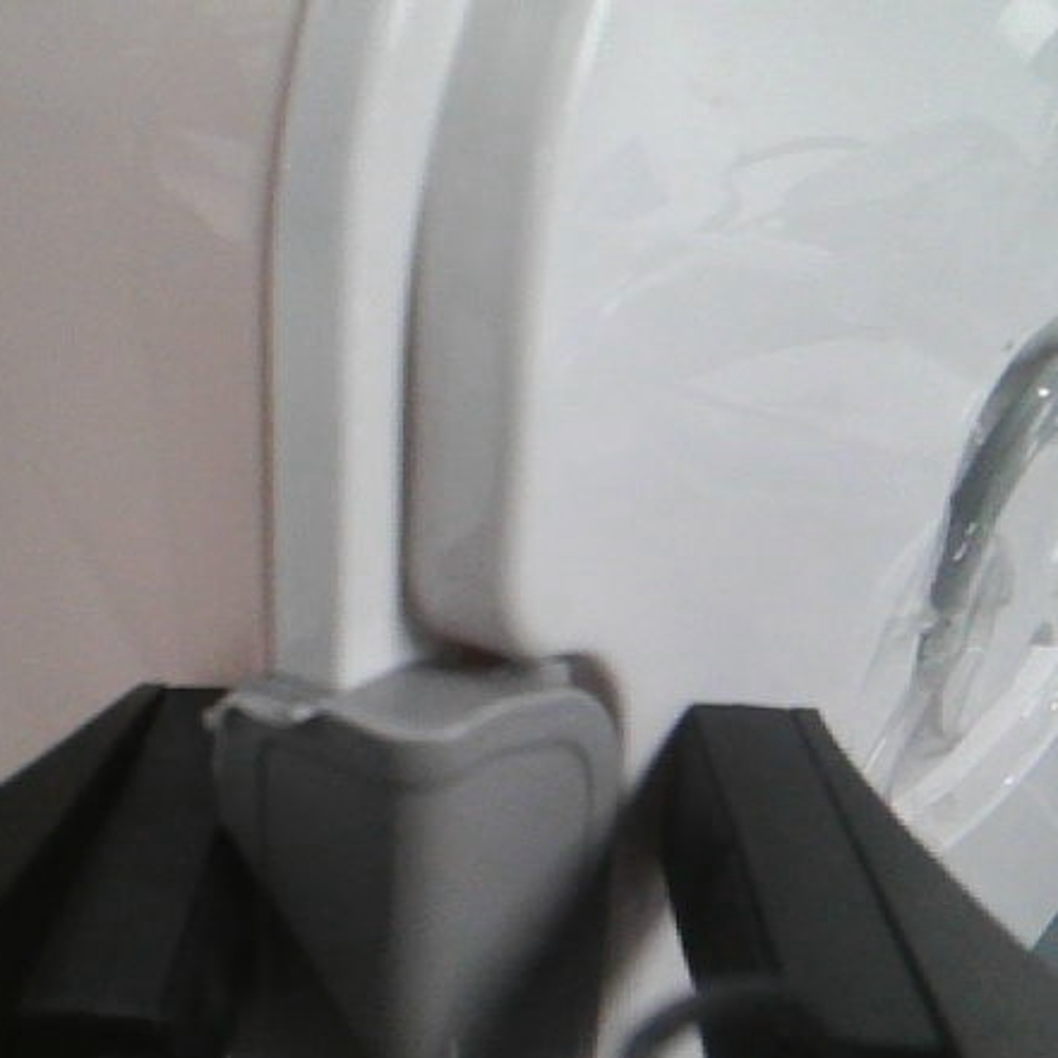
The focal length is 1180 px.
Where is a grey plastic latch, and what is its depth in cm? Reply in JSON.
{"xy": [421, 814], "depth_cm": 8.5}
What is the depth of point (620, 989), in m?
0.12
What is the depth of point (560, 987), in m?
0.11
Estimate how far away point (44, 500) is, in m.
0.11
